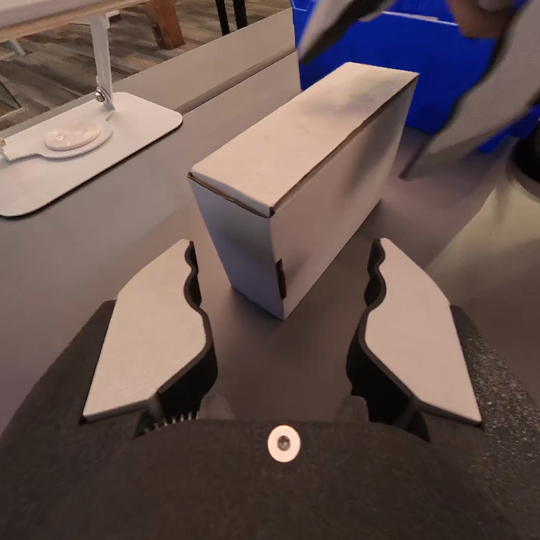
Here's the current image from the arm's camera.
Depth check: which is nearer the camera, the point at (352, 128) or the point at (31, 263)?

The point at (352, 128)

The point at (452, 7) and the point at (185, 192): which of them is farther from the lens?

The point at (185, 192)

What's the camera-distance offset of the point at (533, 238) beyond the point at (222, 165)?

About 86 mm

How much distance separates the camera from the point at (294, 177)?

About 112 mm

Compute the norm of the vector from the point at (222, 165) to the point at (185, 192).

About 170 mm

